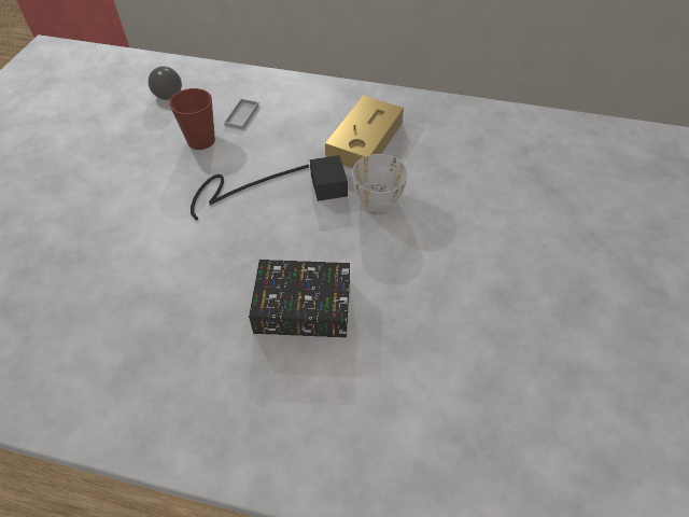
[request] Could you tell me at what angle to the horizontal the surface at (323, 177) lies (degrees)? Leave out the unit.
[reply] 0
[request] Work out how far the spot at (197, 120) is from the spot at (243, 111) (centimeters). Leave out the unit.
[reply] 15.5
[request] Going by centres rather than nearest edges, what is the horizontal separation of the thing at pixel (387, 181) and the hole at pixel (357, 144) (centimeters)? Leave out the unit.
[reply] 11.4
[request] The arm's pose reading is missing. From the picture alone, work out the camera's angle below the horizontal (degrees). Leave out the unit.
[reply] 52
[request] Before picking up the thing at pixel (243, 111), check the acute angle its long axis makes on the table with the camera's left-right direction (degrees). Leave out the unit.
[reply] 72
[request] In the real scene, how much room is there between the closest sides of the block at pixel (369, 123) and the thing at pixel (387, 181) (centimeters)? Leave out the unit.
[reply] 3.0
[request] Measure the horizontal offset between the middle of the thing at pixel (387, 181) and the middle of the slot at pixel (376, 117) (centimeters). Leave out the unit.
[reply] 18.7
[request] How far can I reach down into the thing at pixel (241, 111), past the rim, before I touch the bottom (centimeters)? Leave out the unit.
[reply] 0.8
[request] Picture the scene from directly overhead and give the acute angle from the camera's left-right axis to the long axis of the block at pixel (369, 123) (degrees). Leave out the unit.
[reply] 63
